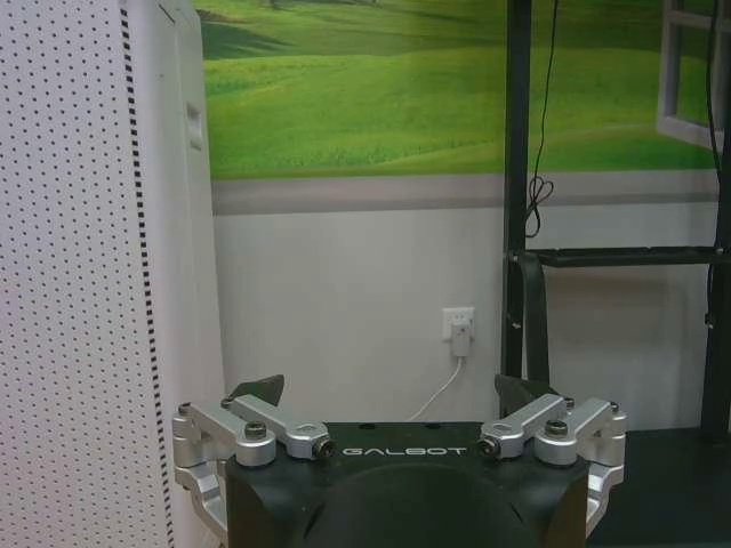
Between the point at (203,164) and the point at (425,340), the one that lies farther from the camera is the point at (425,340).
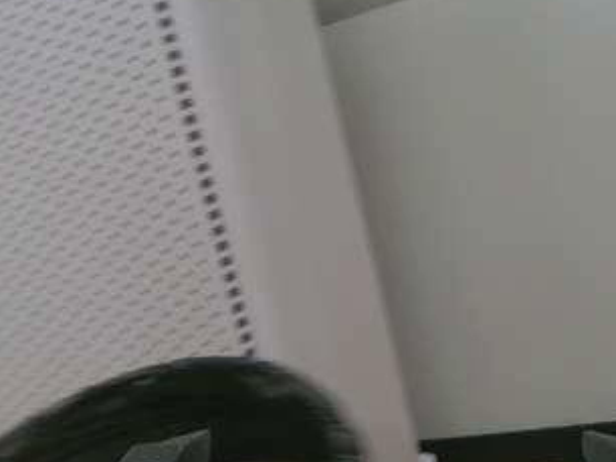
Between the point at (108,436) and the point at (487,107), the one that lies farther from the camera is the point at (487,107).
